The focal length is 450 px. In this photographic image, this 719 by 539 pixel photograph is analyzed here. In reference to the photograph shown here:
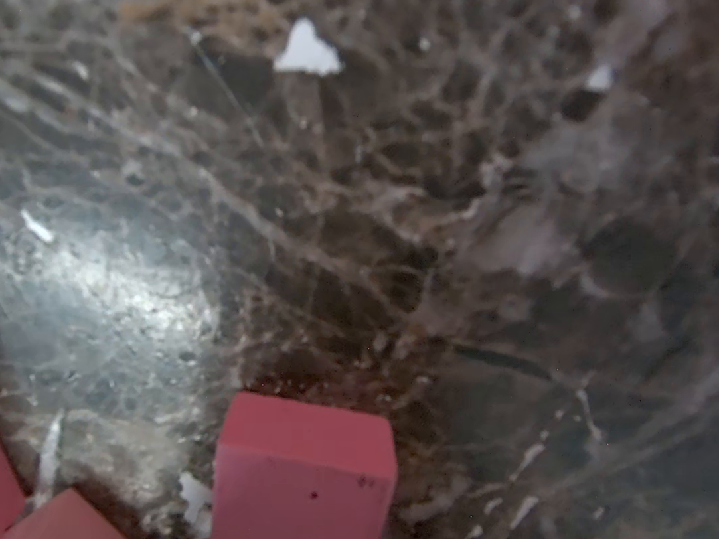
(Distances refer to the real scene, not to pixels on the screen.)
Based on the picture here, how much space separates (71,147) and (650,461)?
111 mm

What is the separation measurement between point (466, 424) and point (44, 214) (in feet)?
0.265

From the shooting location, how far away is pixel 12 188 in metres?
0.066

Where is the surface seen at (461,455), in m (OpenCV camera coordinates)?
(0.018, 0.033, 0.085)

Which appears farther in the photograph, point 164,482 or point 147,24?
point 164,482

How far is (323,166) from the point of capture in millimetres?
69

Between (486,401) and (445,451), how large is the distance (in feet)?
0.040

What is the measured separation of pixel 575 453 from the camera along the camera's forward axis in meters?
0.086

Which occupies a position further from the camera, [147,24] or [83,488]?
[83,488]

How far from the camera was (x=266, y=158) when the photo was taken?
0.222 feet

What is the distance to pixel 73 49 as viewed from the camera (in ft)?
0.202

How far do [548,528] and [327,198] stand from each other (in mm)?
75

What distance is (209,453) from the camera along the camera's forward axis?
83 millimetres

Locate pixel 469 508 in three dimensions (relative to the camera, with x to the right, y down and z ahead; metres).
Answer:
(0.021, 0.044, 0.089)

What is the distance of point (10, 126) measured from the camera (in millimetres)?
64

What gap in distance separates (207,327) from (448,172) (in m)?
0.046

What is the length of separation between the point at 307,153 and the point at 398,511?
0.067 meters

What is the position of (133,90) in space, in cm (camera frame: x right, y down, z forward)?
(-3.3, -2.4, 6.4)

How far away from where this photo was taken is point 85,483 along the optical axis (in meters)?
0.085

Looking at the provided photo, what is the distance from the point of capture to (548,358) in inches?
3.15
